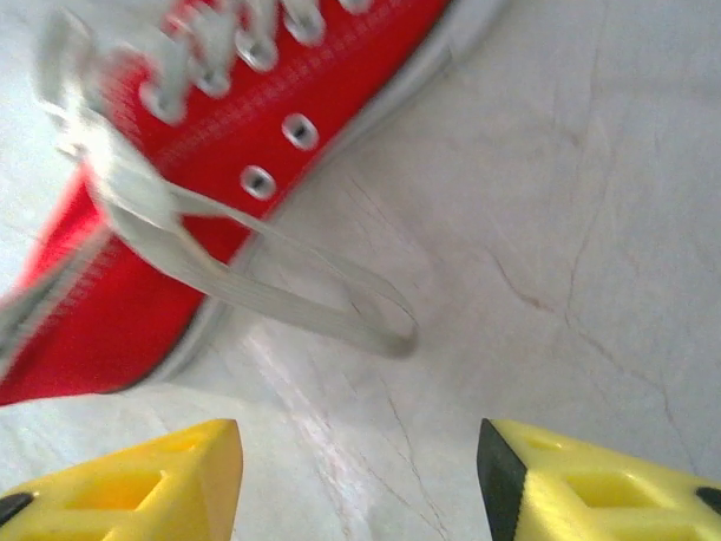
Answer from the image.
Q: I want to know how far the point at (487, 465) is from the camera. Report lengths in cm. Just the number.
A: 8.8
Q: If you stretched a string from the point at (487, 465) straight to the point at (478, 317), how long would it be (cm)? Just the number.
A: 7.4
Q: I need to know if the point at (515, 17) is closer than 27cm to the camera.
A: Yes.
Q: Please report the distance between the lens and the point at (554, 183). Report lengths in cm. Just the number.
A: 15.1
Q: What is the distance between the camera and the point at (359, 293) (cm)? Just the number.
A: 16.7
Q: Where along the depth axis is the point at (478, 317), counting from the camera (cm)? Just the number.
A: 15.7
